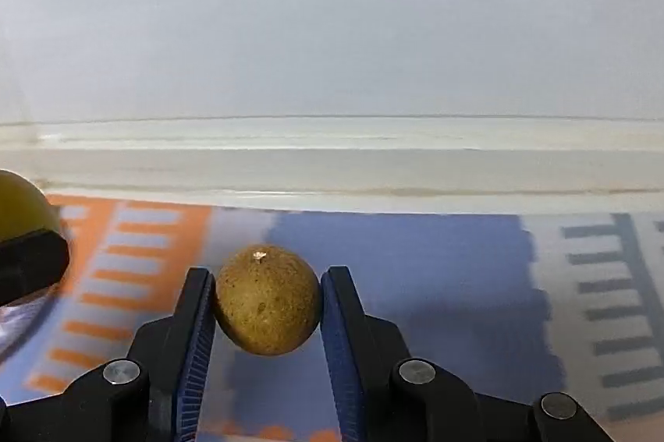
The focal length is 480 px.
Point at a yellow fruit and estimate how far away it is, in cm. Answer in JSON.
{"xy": [266, 303], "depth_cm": 10.5}
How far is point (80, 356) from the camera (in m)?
0.271
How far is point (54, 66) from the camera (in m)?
0.380
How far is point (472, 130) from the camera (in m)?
0.340
